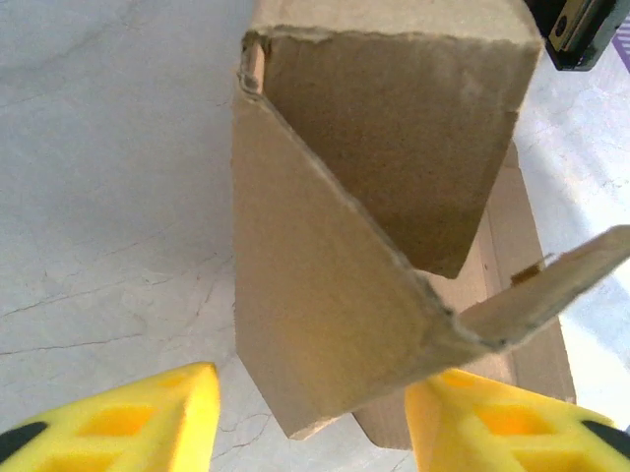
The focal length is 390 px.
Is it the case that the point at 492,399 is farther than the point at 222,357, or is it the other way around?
the point at 222,357

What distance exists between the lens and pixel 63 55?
206 mm

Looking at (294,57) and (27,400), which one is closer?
(294,57)

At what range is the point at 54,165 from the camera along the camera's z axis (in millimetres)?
189

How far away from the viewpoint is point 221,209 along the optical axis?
0.719 feet

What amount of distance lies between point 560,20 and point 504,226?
0.22 metres

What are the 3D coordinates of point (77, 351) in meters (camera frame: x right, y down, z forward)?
(-0.103, 0.051, 0.171)

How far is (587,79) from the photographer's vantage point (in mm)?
466

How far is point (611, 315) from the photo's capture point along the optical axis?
1.137 ft

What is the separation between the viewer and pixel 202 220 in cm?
21.2

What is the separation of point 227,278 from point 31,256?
0.09 meters

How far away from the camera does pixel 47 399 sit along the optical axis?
16.1 cm

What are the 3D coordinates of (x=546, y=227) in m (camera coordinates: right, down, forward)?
(0.212, -0.009, 0.343)

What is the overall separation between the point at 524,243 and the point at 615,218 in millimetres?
162

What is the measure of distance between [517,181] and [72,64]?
343mm

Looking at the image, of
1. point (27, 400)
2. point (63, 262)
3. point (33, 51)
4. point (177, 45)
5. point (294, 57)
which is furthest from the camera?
point (177, 45)

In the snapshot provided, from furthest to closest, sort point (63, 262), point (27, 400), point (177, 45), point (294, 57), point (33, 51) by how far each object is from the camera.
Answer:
point (177, 45) > point (33, 51) > point (63, 262) > point (27, 400) > point (294, 57)

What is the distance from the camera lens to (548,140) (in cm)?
38.7

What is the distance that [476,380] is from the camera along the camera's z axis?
7.5cm

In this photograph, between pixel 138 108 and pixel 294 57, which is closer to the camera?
pixel 294 57

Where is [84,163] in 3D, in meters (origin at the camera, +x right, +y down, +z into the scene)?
(-0.115, -0.037, 0.195)

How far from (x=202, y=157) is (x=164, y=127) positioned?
27mm

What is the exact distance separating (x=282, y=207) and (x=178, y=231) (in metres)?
0.16
